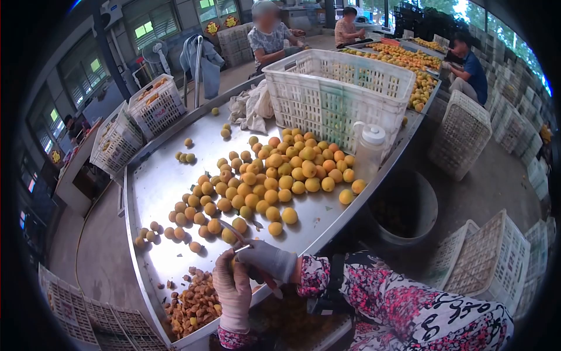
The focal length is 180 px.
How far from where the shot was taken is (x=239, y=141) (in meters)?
0.751

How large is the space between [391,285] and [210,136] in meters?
0.908

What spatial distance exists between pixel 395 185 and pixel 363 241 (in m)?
0.274

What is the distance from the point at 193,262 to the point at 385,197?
2.588 feet

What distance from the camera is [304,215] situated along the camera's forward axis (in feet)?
1.702

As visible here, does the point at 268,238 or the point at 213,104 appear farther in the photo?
the point at 213,104

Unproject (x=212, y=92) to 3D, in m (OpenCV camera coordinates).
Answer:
(-0.502, -0.542, 0.996)

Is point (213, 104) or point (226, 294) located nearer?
point (226, 294)

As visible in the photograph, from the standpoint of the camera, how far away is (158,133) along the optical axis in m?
0.876

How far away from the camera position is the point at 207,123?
88.8 centimetres

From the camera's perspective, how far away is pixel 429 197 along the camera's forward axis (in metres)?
0.517

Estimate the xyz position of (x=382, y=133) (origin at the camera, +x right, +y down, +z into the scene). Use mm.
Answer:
(245, -114, 419)

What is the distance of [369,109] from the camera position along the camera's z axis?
1.463ft

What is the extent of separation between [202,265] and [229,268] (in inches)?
9.89

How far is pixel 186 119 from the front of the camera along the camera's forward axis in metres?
0.911

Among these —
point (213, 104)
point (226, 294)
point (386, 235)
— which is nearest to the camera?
point (226, 294)

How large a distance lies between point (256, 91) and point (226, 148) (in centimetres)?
31.9

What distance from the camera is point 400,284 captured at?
0.715ft

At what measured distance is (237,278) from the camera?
10.19 inches

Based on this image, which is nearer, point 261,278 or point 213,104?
point 261,278

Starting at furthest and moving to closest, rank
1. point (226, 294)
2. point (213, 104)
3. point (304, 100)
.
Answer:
point (213, 104)
point (304, 100)
point (226, 294)

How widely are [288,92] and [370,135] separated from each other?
1.137 feet

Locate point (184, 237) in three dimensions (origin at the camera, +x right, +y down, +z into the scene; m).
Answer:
(-0.350, 0.204, 0.495)
